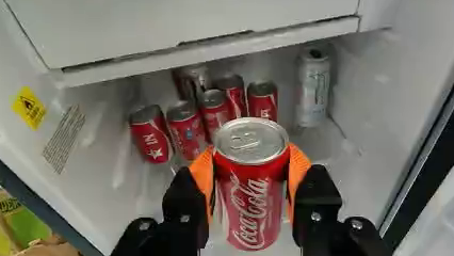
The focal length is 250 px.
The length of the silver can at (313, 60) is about 0.155 m.
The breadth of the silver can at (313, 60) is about 0.056 m.
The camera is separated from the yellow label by 0.224 m.
